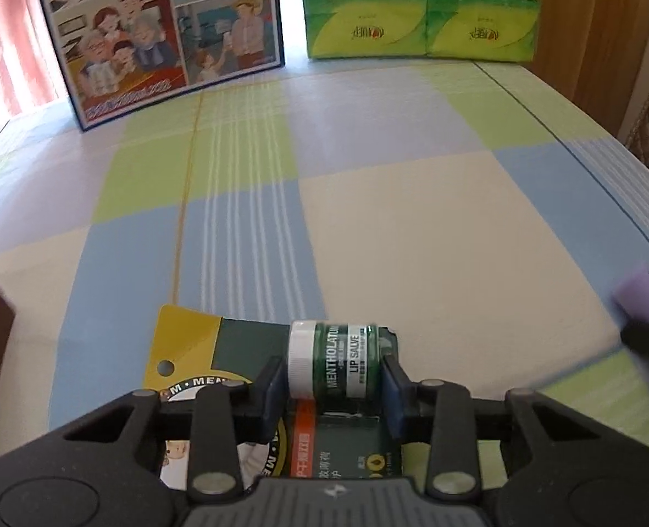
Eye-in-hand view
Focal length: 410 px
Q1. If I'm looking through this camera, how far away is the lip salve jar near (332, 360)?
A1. ~13.4 centimeters

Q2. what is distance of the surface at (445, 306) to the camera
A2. ~19.2 centimeters

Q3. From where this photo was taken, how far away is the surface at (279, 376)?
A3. ~12.2 centimeters

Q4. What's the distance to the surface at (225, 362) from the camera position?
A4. ~15.6 centimeters

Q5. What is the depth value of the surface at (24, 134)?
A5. ~36.0 centimeters

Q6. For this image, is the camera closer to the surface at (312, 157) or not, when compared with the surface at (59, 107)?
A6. yes

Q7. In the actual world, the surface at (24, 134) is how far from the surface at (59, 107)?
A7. ~5.9 centimeters

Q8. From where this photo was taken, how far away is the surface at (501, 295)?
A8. ~19.4 centimeters

